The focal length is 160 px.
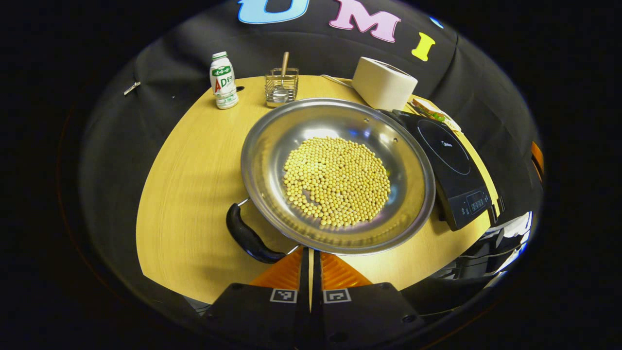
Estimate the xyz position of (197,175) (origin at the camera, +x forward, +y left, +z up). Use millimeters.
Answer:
(224, 200, 5)

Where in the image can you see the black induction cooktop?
[449, 160]

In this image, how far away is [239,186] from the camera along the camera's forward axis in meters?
0.226

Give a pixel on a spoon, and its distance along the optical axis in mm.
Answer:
(279, 90), 315 mm

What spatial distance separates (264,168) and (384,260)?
23.2cm

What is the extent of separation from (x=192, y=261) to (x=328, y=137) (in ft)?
1.072

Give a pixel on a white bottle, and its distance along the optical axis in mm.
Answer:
(223, 80), 262 mm

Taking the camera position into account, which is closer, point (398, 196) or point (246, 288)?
point (246, 288)

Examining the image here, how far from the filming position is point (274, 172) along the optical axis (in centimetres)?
21.1

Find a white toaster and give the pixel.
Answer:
[384, 82]

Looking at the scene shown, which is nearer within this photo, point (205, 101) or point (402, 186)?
point (402, 186)

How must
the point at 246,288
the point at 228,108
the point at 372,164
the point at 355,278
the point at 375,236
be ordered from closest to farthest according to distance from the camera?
1. the point at 246,288
2. the point at 355,278
3. the point at 375,236
4. the point at 372,164
5. the point at 228,108

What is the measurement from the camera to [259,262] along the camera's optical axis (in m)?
0.168

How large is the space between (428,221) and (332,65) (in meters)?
0.765

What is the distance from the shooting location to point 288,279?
8.5 centimetres

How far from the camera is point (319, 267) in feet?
0.329

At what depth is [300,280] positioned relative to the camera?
0.267 feet

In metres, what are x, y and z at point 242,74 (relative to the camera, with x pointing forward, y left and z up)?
(0.500, 0.302, 0.527)

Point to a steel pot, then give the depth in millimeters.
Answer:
(272, 146), 217 millimeters

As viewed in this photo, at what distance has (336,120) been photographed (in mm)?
259

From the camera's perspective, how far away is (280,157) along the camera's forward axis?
22.7 centimetres

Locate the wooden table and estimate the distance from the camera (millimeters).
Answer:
(194, 170), 228 millimeters

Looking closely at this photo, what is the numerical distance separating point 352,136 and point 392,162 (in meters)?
0.091
